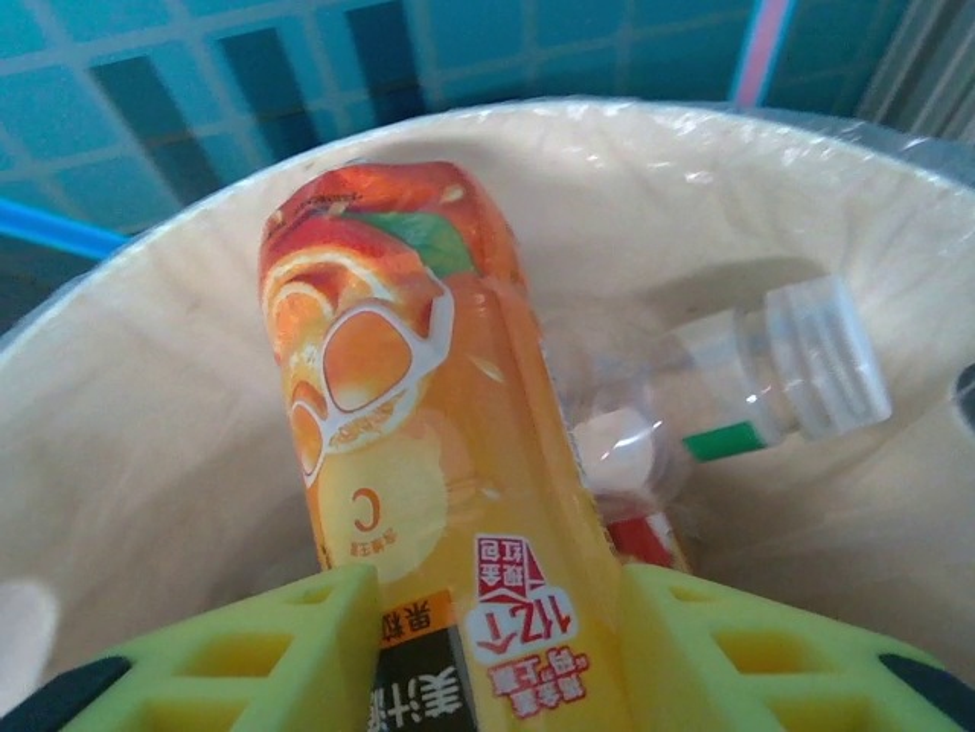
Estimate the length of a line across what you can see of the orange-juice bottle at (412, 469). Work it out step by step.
Physical size ≈ 4.8 cm
Edges: (308, 500), (562, 426)
Apparent size = sqrt((562 - 308)^2 + (500 - 426)^2) = 265 px
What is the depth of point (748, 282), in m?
0.18
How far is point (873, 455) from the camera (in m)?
0.18
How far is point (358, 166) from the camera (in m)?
0.14
